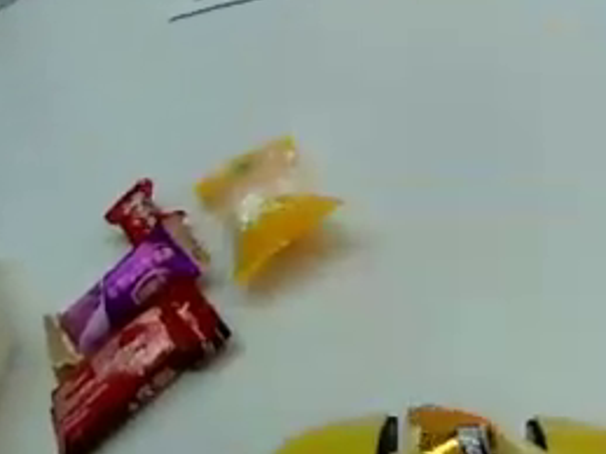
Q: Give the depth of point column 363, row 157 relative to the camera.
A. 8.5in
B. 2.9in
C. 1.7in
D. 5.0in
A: A.
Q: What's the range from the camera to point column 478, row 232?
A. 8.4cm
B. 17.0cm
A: B.
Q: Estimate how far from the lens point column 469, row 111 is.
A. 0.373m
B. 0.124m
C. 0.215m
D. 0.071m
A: C.
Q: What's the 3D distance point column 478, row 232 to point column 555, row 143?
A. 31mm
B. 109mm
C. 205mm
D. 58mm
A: D.
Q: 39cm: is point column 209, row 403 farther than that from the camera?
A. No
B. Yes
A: A.
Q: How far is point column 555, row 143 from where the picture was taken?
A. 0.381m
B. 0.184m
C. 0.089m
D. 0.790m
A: B.
